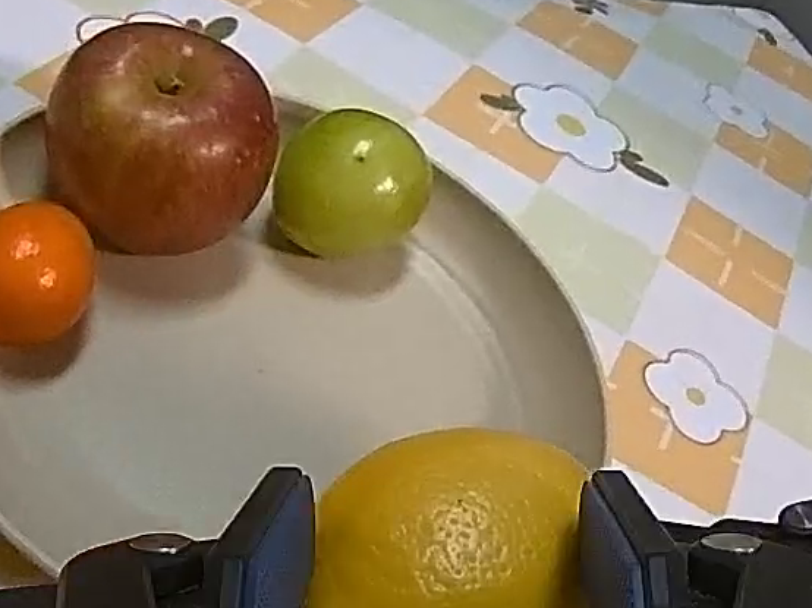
1. If a person has spotted the green fruit at x=353, y=178, is looking leftward in the picture the right advice for finding the red apple?
Options: yes | no
yes
2. In this frame rotated by 180 degrees, is the red apple to the right or left of the green fruit at x=353, y=178?
Options: right | left
right
